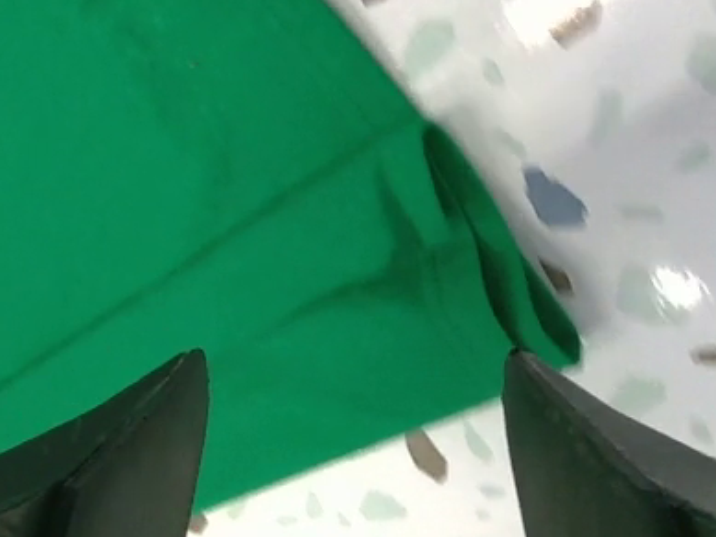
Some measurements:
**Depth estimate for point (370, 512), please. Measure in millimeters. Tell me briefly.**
273 mm or so.

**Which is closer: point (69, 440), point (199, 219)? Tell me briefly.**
I'd say point (69, 440).

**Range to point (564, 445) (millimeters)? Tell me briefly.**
105 mm or so.

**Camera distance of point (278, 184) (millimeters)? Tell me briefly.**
Somewhere near 239 mm.

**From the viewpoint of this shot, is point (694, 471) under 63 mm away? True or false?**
False

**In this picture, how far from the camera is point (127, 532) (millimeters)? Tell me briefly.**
Point (127, 532) sits about 98 mm away.

